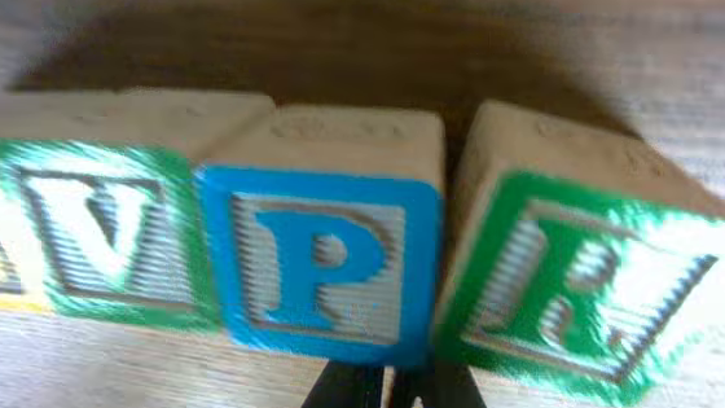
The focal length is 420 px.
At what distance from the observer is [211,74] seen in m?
0.079

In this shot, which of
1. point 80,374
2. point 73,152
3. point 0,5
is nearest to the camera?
point 73,152

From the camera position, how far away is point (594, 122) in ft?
0.232

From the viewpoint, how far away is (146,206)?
0.058 meters

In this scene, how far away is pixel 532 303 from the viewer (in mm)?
57

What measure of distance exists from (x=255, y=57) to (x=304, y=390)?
8.5 cm

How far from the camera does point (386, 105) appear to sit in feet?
0.249

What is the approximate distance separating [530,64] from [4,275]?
9.3 centimetres

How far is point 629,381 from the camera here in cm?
5.9

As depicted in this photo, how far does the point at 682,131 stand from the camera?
0.069 m

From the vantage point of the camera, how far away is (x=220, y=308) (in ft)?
0.209

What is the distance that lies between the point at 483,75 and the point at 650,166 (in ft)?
0.095

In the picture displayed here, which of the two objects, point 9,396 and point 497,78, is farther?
point 9,396

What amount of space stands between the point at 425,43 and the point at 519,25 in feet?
0.050

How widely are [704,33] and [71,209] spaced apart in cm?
9.8

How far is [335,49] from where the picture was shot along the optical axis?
73 mm

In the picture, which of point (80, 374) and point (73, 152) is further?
point (80, 374)

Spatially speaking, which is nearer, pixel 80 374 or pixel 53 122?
pixel 53 122

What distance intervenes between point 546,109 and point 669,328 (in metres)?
0.038

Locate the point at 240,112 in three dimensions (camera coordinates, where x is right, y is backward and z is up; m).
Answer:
(-0.021, -0.071, 0.016)

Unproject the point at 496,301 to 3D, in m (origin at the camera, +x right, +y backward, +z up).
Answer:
(0.018, -0.058, -0.013)

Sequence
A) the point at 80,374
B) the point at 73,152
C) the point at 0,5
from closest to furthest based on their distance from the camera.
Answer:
the point at 73,152 → the point at 0,5 → the point at 80,374

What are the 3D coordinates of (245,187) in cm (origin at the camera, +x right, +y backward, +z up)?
(-1.5, -5.4, 0.2)
